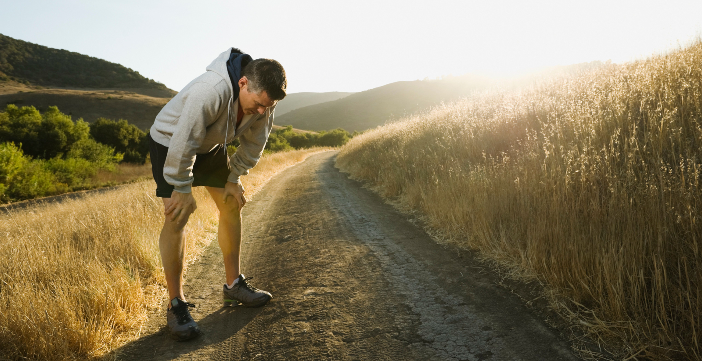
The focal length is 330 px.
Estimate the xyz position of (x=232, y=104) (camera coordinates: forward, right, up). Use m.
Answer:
(2.25, -0.81, 0.52)

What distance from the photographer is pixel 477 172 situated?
4836mm

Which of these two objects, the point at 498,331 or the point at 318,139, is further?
the point at 318,139

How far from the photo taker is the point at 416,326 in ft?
7.38

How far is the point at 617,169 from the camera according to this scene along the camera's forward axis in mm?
2941

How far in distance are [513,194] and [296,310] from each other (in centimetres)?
261

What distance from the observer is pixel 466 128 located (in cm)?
697

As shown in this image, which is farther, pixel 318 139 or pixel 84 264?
pixel 318 139

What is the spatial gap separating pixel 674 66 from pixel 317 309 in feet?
16.6

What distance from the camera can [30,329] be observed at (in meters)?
2.00

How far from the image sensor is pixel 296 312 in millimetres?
2559

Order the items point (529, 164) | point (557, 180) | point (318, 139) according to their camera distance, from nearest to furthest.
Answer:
point (557, 180), point (529, 164), point (318, 139)

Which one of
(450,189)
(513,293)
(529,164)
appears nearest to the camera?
(513,293)

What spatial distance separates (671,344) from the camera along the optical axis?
5.51 feet

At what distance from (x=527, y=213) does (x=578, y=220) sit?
1.67ft

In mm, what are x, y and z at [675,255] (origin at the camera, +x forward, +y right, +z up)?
(2020, 1995, -460)

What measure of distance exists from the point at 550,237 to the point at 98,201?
9356mm

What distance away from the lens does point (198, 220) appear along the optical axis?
5.18m

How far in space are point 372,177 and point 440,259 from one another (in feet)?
19.2

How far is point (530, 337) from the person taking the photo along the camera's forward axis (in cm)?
205

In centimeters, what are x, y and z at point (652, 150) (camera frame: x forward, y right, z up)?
(296, 272, 27)

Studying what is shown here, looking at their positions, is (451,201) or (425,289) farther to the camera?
(451,201)

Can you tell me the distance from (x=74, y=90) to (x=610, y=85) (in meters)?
91.9
